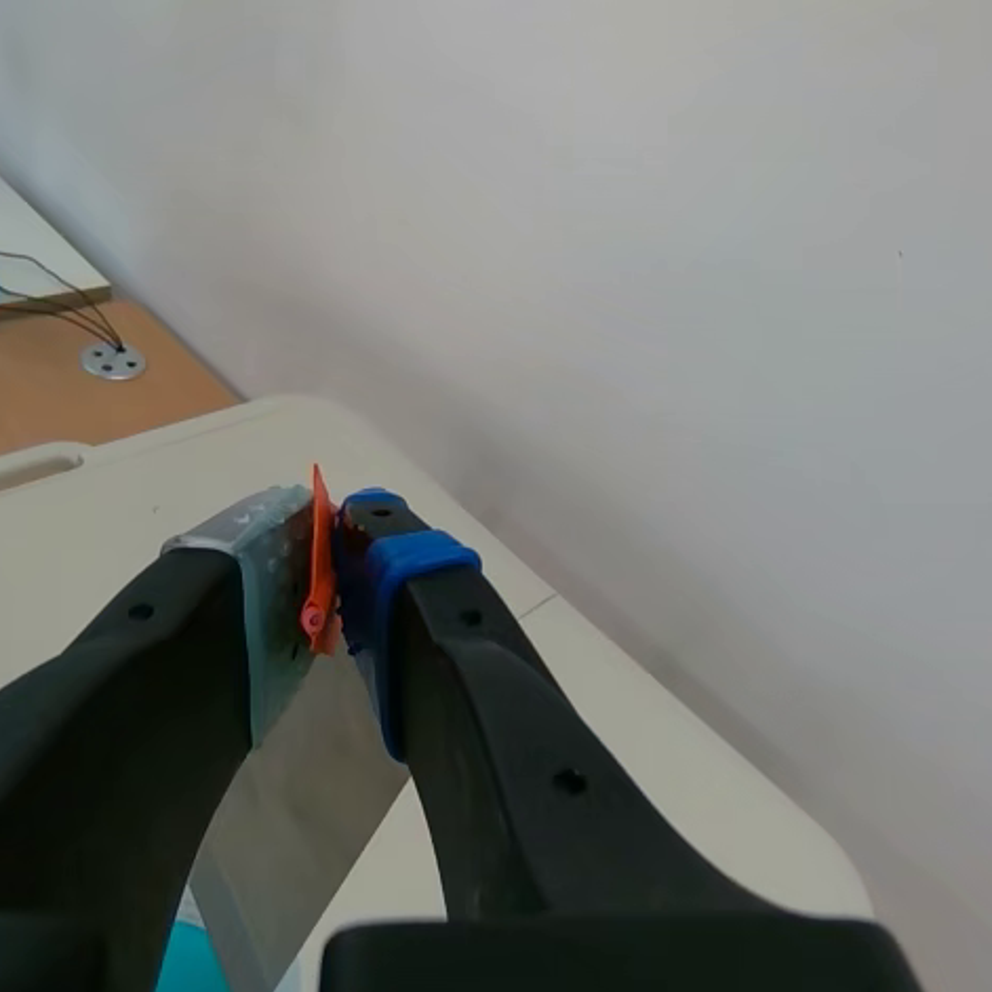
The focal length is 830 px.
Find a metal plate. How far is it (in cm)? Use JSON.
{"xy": [100, 359], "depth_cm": 98.5}
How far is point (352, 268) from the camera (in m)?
0.809
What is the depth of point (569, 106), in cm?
60.1
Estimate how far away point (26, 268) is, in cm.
106.2
